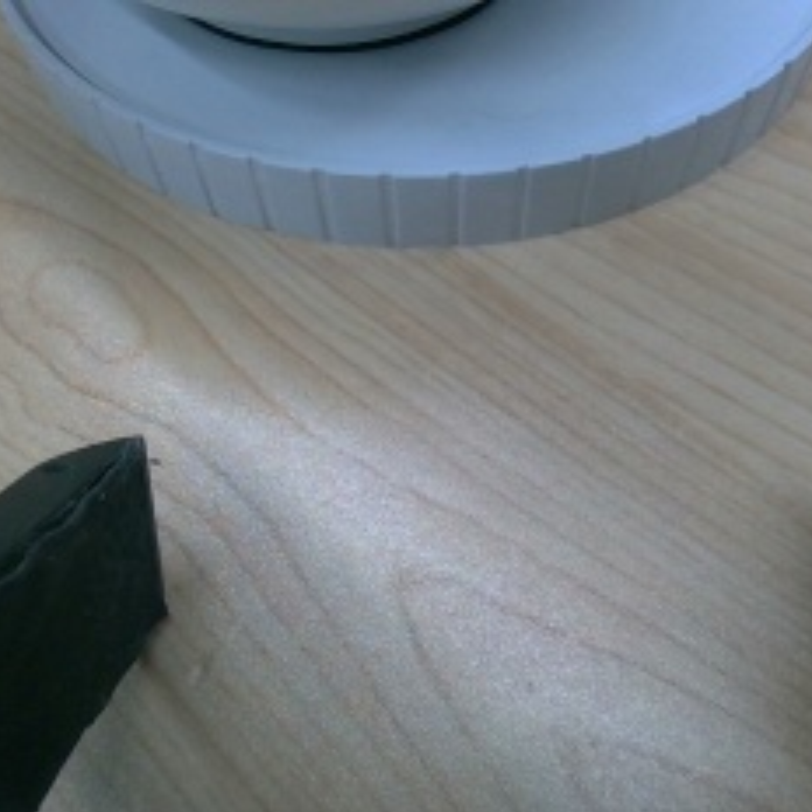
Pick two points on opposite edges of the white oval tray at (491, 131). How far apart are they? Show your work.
True size ≈ 12.1 cm
Edge pixels: (68, 122), (771, 122)
Size in the image = 771 - 68 = 703 px
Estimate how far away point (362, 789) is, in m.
0.087
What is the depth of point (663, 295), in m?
0.119
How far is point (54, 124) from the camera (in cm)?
13.7
